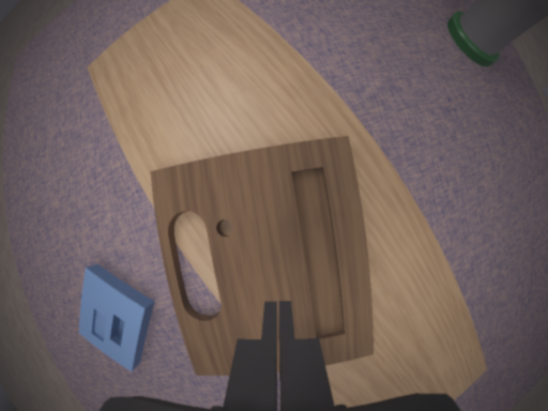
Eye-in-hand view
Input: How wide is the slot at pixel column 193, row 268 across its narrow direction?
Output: 3.7 centimeters
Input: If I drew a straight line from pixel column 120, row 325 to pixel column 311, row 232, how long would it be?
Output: 23.3 centimeters
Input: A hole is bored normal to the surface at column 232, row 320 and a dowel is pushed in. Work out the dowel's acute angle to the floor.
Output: 90°
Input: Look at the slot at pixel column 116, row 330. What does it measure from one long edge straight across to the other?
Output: 1.5 centimeters
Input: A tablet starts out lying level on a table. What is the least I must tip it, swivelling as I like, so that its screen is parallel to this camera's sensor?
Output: 2°
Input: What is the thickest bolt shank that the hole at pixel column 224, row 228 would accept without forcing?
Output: 1.5 centimeters
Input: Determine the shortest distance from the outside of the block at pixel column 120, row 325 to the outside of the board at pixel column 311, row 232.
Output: 2.8 centimeters
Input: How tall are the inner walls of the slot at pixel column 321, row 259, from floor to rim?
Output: 0.8 centimeters
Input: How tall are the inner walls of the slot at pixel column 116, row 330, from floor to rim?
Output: 1.7 centimeters
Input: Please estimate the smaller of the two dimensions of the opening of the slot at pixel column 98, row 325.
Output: 1.9 centimeters
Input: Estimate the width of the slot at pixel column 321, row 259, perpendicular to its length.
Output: 2.7 centimeters
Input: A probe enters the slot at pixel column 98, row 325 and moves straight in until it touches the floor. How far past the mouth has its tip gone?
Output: 0.6 centimeters
